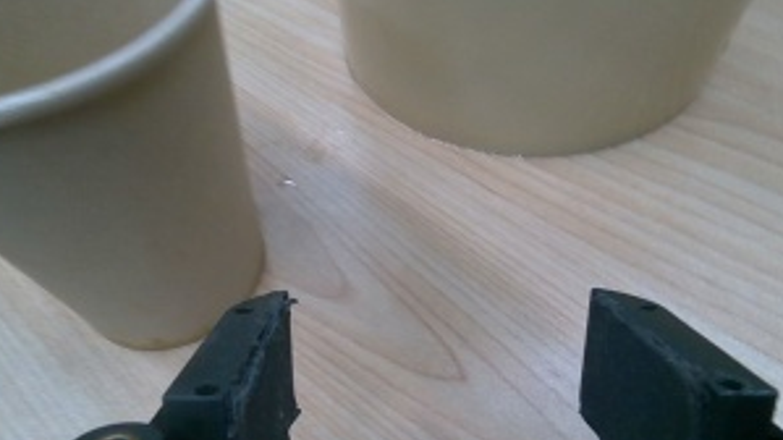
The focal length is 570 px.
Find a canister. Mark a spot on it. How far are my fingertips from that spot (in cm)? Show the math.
Where the fingertips would meet: at (434, 323), depth ≈ 11.2 cm
Canister: at (543, 56), depth ≈ 14.9 cm
Forward = object depth - fingertip depth = 14.9 - 11.2 = 3.7 cm
Right of the fingertips ≈ 3.2 cm
Down from the fingertips ≈ -6.8 cm
Total distance = √(forward² + right² + down²) = √(3.7² + 3.2² + (-6.8)²) = 8.4 cm
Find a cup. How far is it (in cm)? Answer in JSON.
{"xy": [58, 161], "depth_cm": 8.8}
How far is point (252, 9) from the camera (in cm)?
23.5
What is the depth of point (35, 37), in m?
0.128
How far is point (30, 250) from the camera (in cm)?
10.7
